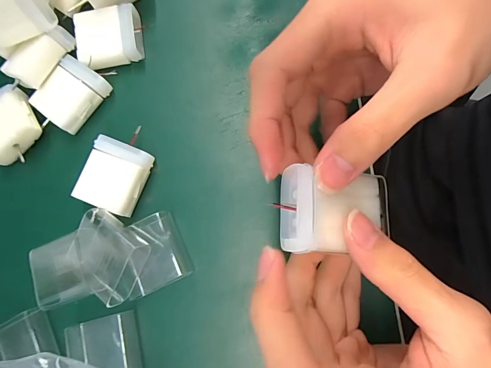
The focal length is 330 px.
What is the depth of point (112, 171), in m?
0.226
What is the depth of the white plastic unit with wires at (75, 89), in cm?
25.1
